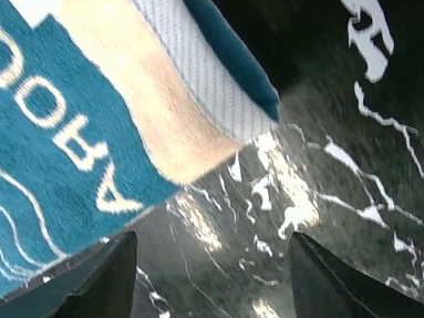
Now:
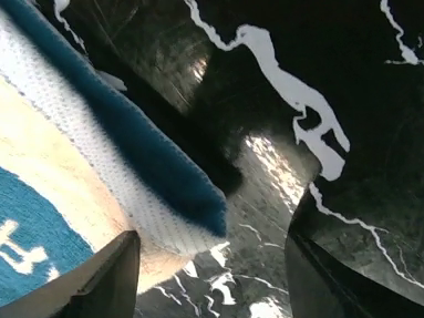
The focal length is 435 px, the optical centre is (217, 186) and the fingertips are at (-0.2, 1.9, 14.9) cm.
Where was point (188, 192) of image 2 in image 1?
[250, 86]
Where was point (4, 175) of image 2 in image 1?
[88, 67]
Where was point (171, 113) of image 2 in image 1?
[244, 15]
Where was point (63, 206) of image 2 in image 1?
[131, 100]
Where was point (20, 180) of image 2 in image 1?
[101, 72]
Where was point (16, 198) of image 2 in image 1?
[92, 91]
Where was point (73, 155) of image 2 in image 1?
[153, 47]
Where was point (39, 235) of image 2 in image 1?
[105, 130]
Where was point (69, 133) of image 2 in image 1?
[154, 24]
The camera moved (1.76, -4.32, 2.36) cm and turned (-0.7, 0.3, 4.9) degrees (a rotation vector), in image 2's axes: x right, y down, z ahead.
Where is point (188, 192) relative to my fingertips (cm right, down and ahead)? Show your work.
Match in image 1: (250, 86)
Lens distortion: small
Corrected for the turn = (250, 86) rotated by (0.7, -0.3, -4.9) degrees = (239, 78)
Shift in y = 78 − 192 = -114 px
Pixels from centre = 78 − 186 = -108 px
Depth = (focal length × move down − pixels from centre × move ahead) / shift = (435 × (-4.32) − (-108) × 2.36) / (-114) = (-1879.2 − (-254.88)) / (-114) = -1624.32 / (-114) = 14.2 cm
Right of the camera = (x − centre x) × depth / focal length = (188 − 217) × 14.2 / 435 = -0.9 cm
Down from the camera = (y − centre y) × depth / focal length = (192 − 186) × 14.2 / 435 = 0.2 cm
From the fingertips = (right, down, depth) − fingertips = (-0.9, 0.2, 14.2) − (-0.2, 1.9, 14.9) = (-0.7, -1.7, -0.7) cm
If I closed now, would that point be between the fingertips? maybe
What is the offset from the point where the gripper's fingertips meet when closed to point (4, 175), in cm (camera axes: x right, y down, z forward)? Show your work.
Match in image 1: (88, 67)
Lens distortion: small
Corrected for the turn = (88, 67) rotated by (0.7, -0.3, -4.9) degrees = (75, 73)
Shift in y = 73 − 175 = -102 px
Pixels from centre = 73 − 186 = -113 px
Depth = (focal length × move down − pixels from centre × move ahead) / shift = (435 × (-4.32) − (-113) × 2.36) / (-102) = (-1879.2 − (-266.68)) / (-102) = -1612.52 / (-102) = 15.8 cm
Right of the camera = (x − centre x) × depth / focal length = (4 − 217) × 15.8 / 435 = -7.7 cm
Down from the camera = (y − centre y) × depth / focal length = (175 − 186) × 15.8 / 435 = -0.4 cm
From the fingertips = (right, down, depth) − fingertips = (-7.7, -0.4, 15.8) − (-0.2, 1.9, 14.9) = (-7.5, -2.3, 0.9) cm
If I closed now, would that point be between the fingertips? no
